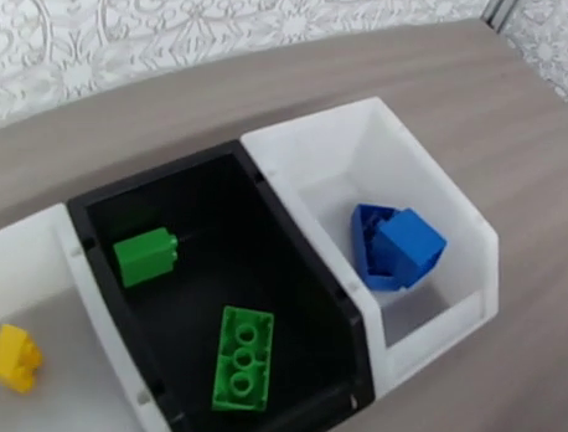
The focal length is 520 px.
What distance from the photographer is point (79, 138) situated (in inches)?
16.32

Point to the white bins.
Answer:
(440, 312)

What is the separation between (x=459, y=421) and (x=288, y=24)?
0.436m

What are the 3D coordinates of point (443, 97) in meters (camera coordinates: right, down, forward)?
(0.171, -0.131, 0.540)

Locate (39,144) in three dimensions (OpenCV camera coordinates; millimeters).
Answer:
(-211, -63, 403)

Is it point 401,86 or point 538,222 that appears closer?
point 538,222

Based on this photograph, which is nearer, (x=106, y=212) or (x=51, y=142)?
(x=106, y=212)

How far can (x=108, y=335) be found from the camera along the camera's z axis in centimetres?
24.6

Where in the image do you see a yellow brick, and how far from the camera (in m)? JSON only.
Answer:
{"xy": [13, 356], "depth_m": 0.269}

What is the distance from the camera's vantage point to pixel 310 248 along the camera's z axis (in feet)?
0.976

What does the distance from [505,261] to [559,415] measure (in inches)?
5.63

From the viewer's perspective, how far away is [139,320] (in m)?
0.330

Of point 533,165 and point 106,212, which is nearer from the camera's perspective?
point 106,212

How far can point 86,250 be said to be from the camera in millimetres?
272

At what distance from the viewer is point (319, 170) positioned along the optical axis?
407mm

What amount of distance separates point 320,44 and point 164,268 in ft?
1.060

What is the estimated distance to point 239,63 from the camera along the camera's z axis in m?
0.504

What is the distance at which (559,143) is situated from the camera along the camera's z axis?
0.543 m

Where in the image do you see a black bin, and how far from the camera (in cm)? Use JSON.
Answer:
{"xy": [211, 170], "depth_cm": 33.0}

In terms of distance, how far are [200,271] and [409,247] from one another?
5.70 inches
